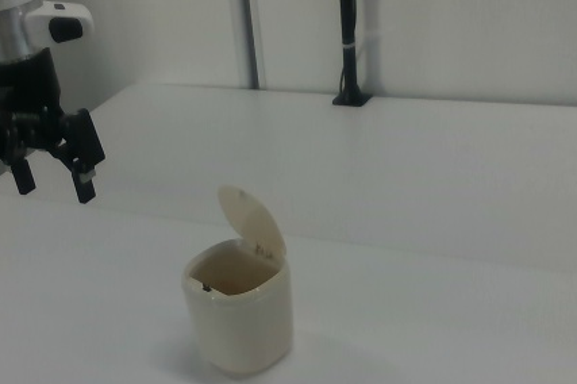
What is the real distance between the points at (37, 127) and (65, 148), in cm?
3.6
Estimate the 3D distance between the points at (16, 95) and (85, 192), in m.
0.13
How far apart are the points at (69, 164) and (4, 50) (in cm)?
13.5
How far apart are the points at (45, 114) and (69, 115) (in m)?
0.03
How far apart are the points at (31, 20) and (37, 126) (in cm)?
11.4
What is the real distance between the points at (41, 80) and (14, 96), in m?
0.03
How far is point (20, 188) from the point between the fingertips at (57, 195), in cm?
4.6
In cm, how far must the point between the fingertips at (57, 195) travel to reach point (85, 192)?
5.5
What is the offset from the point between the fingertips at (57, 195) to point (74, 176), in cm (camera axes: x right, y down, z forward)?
3.0, -1.6, -4.9
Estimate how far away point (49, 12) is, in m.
0.81
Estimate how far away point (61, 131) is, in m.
0.89
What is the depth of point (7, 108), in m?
0.85
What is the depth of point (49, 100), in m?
0.85
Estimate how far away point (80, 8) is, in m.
0.84
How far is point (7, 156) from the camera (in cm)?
92.7
